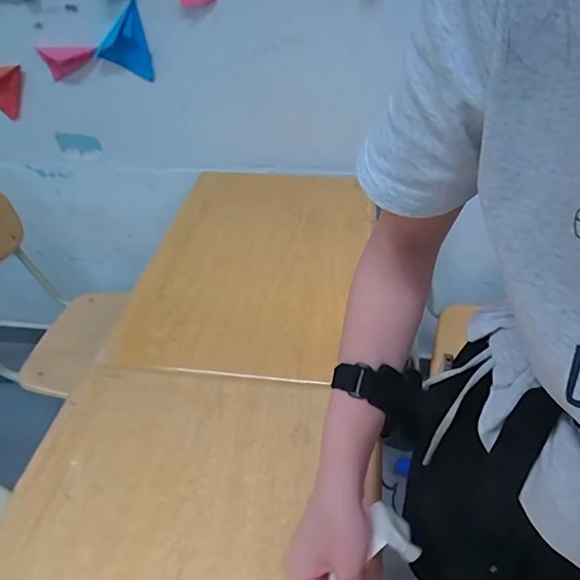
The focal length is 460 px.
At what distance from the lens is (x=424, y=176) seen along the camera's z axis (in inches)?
11.20

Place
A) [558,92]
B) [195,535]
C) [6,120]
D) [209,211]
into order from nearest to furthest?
[558,92]
[195,535]
[209,211]
[6,120]

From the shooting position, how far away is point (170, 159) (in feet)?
4.52

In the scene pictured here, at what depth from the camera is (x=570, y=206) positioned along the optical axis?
0.763 feet

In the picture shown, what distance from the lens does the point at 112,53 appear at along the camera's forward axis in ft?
3.57

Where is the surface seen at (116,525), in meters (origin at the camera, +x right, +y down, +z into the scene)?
(-0.188, 0.256, 0.502)

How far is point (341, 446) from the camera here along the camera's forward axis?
36.4 centimetres

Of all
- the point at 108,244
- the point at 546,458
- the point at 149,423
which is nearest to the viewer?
the point at 546,458

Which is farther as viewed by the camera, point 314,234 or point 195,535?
point 314,234

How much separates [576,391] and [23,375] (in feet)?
4.13

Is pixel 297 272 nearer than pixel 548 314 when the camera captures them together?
No

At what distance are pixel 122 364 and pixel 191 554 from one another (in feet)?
0.96

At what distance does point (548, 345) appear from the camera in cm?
25.8

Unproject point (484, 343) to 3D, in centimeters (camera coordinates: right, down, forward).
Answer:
(17.0, 4.6, 40.2)

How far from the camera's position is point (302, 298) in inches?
30.46

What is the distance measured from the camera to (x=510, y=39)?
20.7 cm

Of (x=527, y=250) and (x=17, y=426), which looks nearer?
(x=527, y=250)

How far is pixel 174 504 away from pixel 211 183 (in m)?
0.76

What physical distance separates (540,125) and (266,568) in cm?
45.1

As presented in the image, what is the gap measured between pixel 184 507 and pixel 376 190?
411 millimetres

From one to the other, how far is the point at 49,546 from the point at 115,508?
69 mm

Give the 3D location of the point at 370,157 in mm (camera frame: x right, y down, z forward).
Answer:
(55, -90, 310)

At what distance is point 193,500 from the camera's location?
521mm
